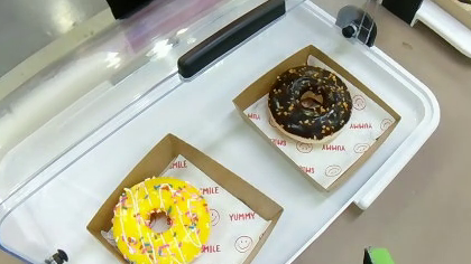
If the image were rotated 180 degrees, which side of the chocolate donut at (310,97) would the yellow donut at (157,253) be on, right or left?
right
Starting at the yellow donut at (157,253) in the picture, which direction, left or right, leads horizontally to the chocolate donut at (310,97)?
right
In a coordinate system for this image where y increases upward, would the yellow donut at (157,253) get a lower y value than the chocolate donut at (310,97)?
yes
